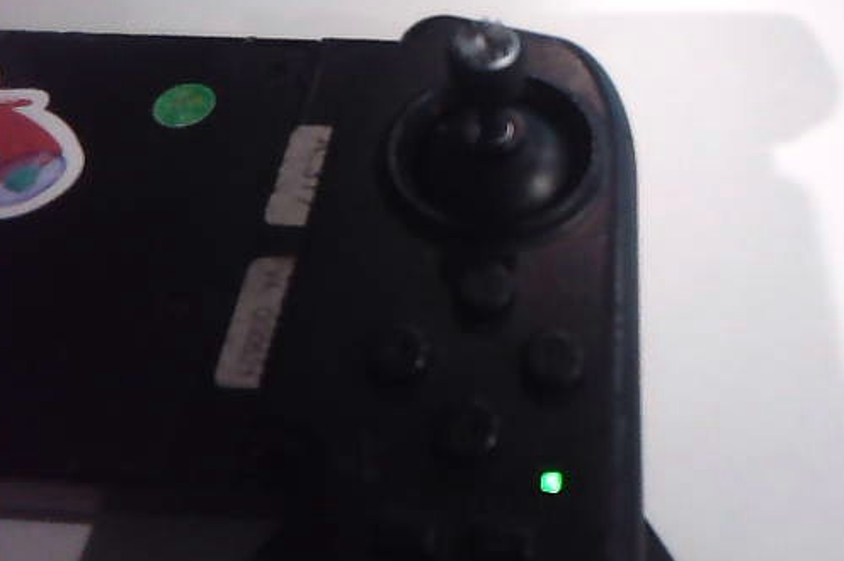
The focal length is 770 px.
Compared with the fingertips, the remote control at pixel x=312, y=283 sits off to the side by 20 mm left.
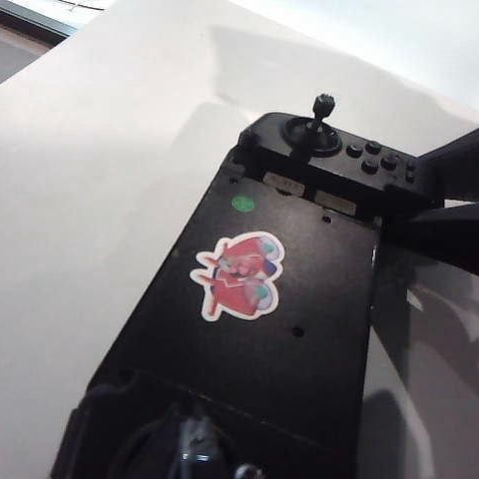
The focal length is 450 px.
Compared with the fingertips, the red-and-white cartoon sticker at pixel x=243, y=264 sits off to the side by 14 mm right.
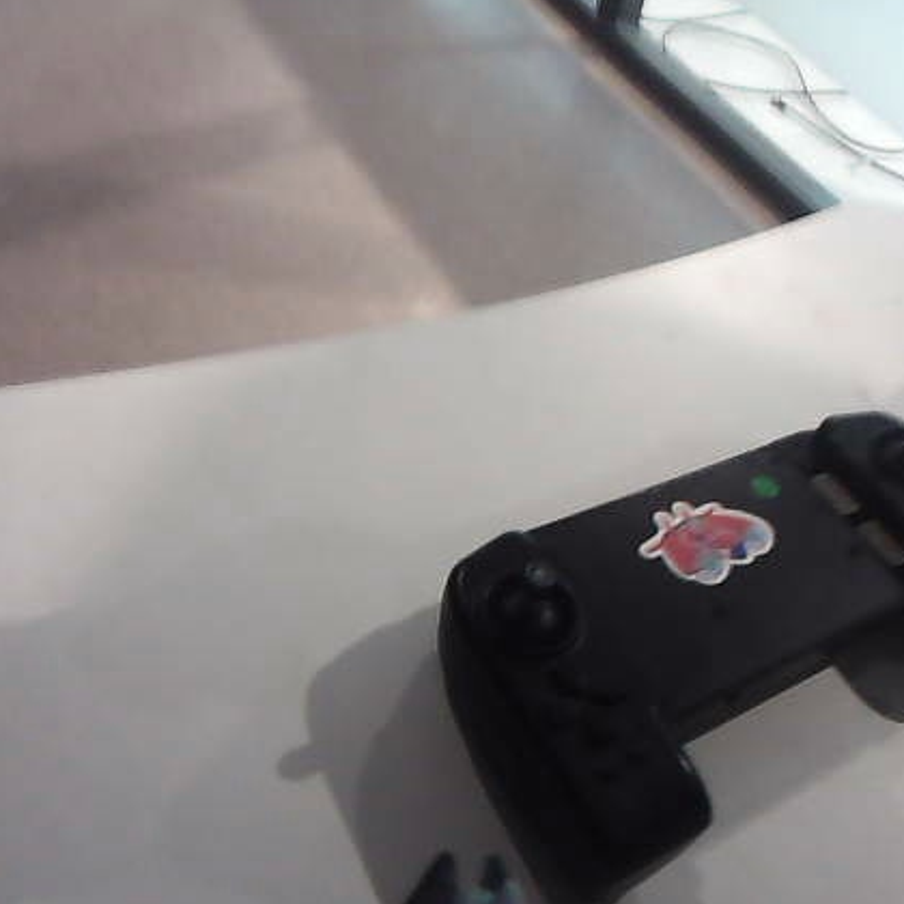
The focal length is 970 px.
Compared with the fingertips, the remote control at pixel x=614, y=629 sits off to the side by 25 mm right.
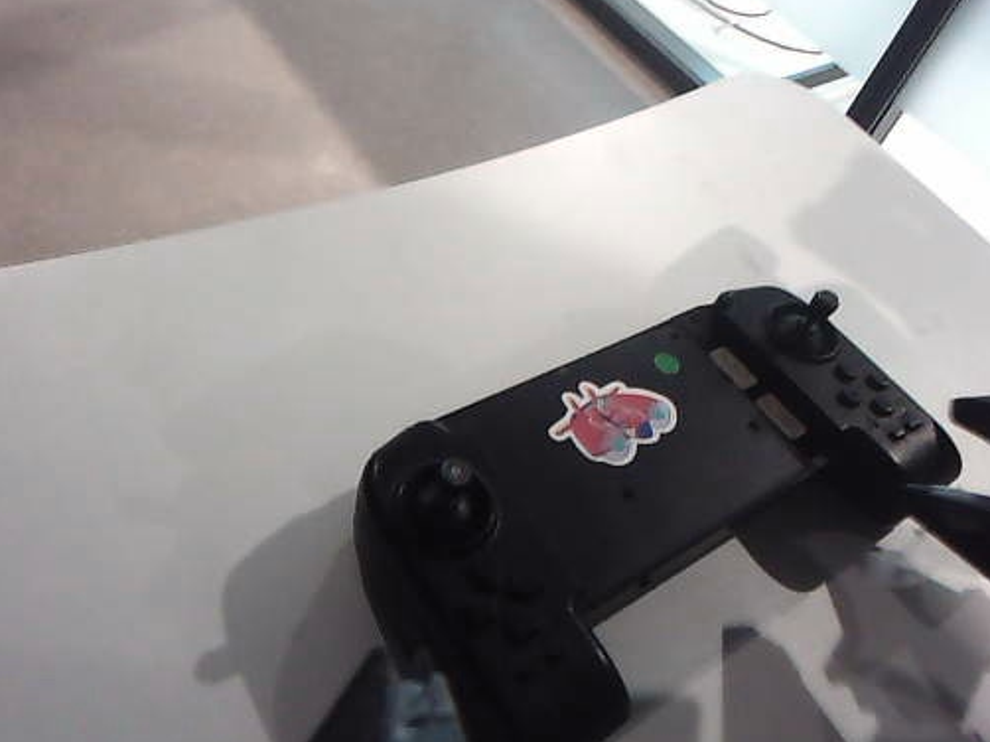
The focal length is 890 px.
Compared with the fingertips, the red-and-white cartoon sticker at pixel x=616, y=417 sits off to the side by 55 mm right.
